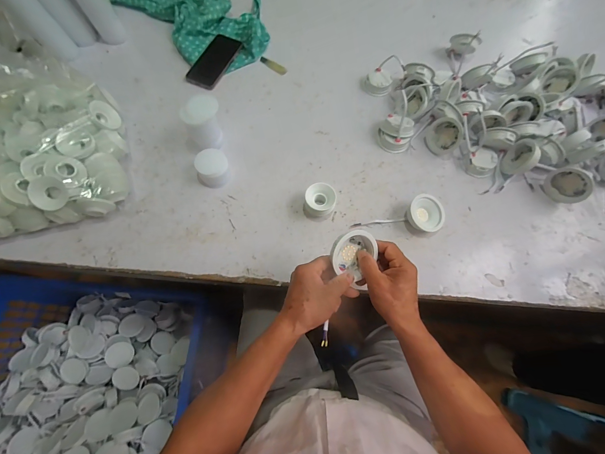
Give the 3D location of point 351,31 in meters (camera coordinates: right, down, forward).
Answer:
(0.135, -0.537, 0.747)

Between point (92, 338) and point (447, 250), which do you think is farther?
point (92, 338)

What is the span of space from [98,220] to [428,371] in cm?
61.0

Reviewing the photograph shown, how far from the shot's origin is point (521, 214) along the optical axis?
21.31 inches

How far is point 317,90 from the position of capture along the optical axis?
652 mm

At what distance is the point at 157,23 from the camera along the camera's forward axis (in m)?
0.72

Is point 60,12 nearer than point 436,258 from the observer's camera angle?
No

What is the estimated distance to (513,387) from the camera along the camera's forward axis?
1061 mm

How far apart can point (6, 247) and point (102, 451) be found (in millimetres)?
536

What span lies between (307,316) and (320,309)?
18 millimetres

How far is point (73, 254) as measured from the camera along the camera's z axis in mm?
495

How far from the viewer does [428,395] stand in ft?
1.16

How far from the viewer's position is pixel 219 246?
51.1 cm

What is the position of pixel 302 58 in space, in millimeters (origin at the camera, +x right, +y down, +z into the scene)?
(0, -436, 701)

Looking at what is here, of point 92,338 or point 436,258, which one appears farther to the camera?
point 92,338

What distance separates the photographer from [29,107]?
1.680 ft

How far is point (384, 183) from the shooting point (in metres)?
0.57

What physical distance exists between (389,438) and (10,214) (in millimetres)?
685

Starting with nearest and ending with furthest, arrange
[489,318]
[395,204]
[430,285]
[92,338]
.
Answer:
1. [430,285]
2. [395,204]
3. [92,338]
4. [489,318]

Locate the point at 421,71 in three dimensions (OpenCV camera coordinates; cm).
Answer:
(26.6, -34.9, 60.7)

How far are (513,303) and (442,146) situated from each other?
0.34 metres

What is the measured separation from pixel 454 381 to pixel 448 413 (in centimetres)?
3.9

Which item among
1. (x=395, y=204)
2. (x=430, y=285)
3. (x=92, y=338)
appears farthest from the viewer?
(x=92, y=338)
